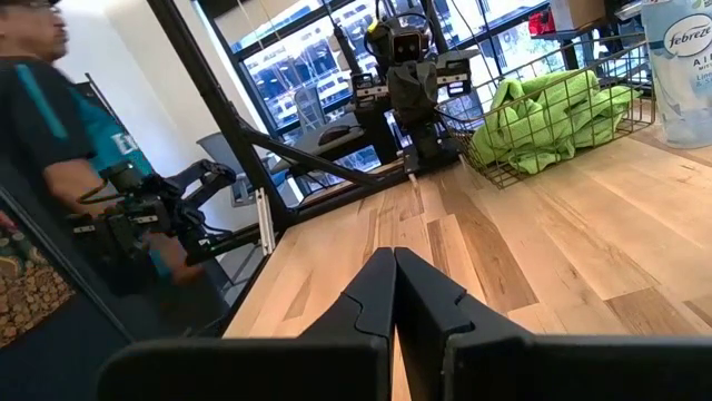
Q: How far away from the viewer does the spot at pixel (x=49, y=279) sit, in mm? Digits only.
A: 1775
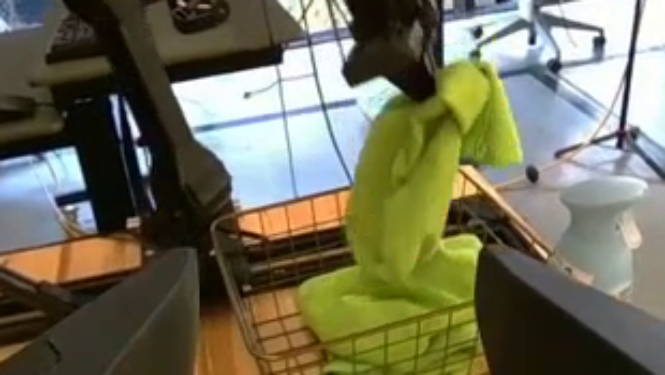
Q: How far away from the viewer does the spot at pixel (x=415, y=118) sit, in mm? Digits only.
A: 587
